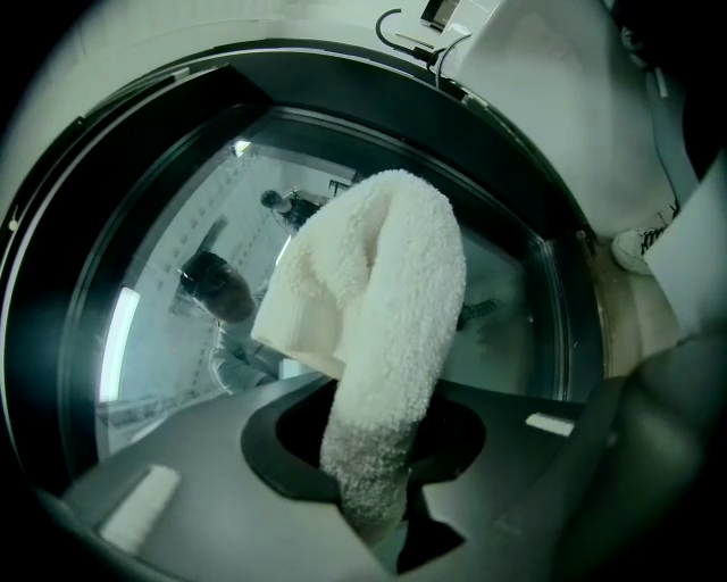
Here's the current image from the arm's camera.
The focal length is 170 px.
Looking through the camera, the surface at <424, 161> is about 26 centimeters away.
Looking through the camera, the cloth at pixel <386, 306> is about 7 centimeters away.
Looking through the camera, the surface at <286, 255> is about 9 centimeters away.
